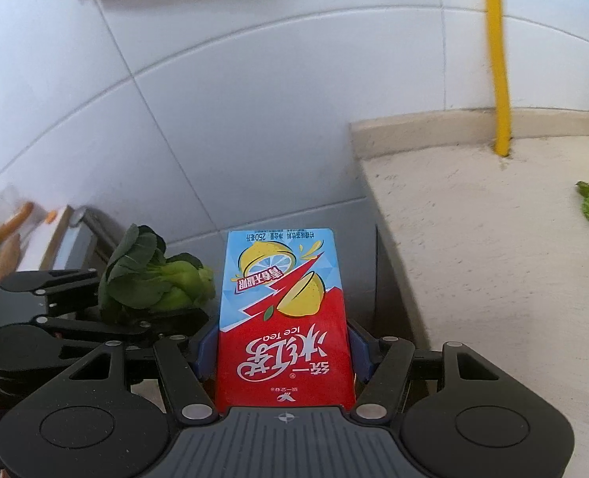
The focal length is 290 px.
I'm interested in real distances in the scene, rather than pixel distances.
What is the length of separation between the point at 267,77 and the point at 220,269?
0.316 meters

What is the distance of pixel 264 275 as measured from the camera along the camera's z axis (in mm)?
141

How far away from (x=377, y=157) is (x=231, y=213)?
0.202m

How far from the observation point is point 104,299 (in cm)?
14.8

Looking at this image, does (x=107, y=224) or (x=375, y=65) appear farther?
(x=107, y=224)

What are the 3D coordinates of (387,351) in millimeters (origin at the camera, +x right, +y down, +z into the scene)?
(32, 38, 93)

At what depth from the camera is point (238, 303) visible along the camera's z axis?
13.2 cm

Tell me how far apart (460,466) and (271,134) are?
1.059 ft

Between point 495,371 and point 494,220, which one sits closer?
point 495,371

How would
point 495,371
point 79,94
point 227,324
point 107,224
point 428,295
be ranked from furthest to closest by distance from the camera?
point 107,224, point 79,94, point 428,295, point 227,324, point 495,371

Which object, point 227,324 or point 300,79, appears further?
point 300,79

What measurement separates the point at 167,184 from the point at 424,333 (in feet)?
1.068

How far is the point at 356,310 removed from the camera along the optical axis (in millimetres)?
619

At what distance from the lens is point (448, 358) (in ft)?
0.247

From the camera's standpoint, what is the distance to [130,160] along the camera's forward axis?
309 mm

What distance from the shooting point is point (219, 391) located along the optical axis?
0.343 ft

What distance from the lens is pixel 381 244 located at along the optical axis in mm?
427

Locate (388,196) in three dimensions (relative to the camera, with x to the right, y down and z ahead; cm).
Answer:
(9.2, -4.3, 28.0)

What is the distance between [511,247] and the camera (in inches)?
8.23

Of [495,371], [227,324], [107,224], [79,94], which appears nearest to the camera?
[495,371]

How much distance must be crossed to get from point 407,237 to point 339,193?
0.157 meters

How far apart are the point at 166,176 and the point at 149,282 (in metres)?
0.212

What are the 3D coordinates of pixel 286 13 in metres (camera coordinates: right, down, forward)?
(-0.005, -0.208, 0.213)
